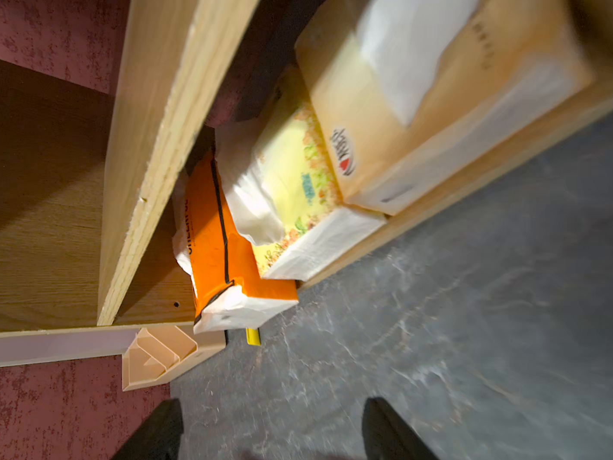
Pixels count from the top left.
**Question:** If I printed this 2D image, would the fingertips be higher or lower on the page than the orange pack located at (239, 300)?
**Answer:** lower

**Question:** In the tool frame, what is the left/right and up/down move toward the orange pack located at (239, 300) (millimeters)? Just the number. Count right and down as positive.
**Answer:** [-24, 49]

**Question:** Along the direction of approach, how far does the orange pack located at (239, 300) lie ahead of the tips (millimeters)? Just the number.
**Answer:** 129

